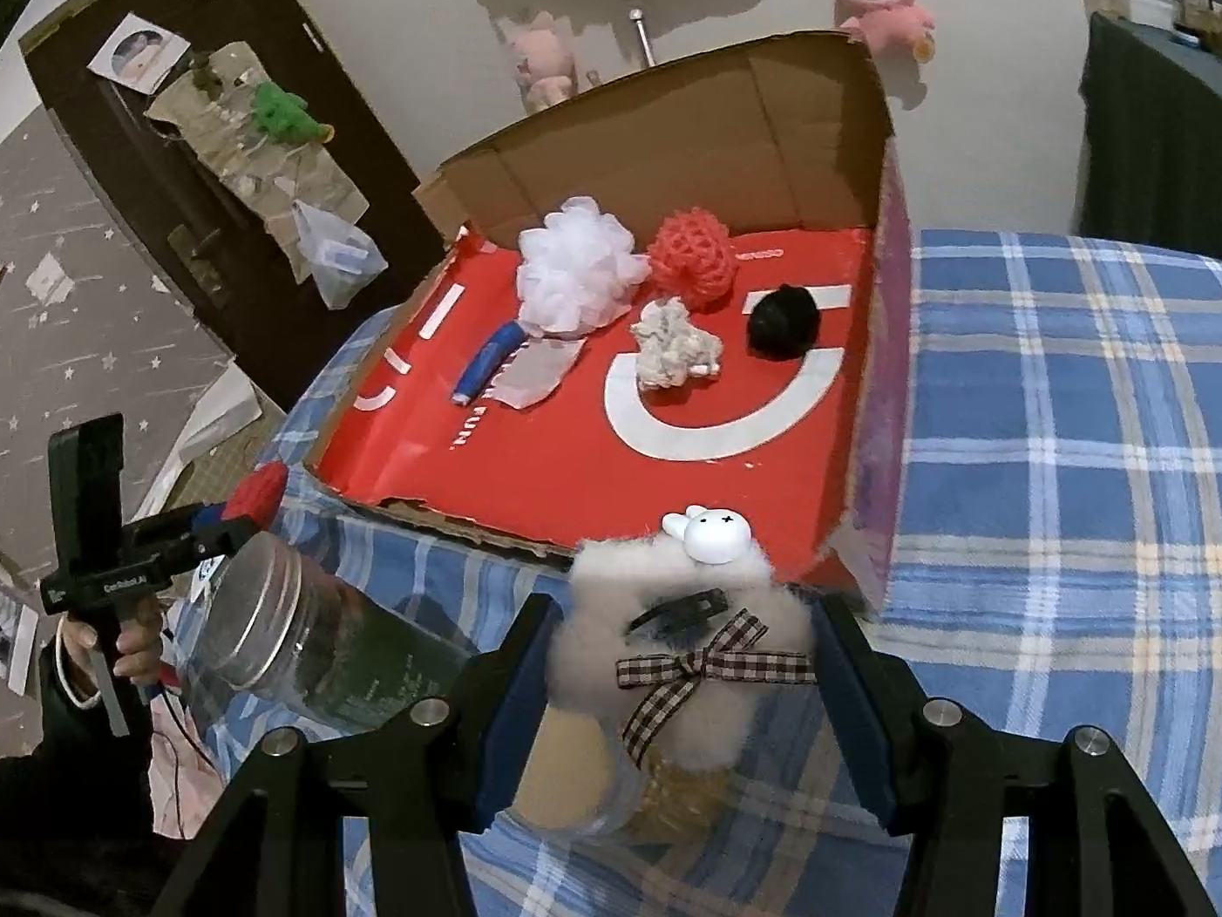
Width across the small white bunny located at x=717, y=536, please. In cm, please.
1.3 cm

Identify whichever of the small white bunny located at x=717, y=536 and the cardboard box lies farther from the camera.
The cardboard box

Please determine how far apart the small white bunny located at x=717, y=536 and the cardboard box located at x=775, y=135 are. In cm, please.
28.1 cm

